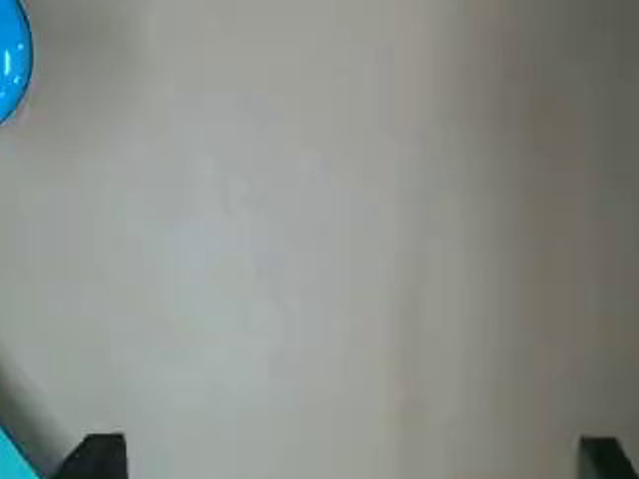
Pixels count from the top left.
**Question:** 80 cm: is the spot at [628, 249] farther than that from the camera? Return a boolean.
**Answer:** false

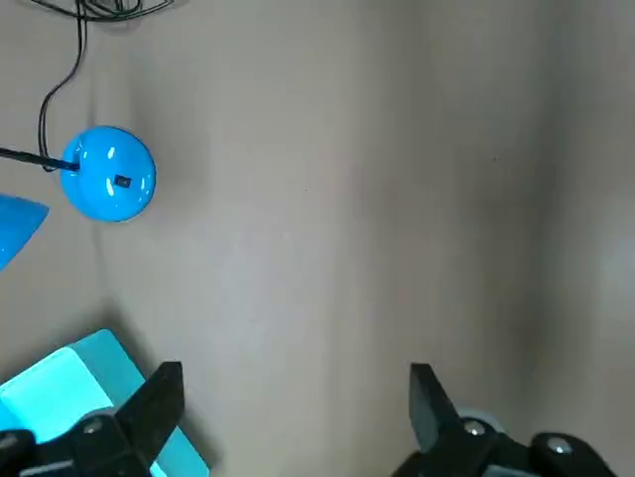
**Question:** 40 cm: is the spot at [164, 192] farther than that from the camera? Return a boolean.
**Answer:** true

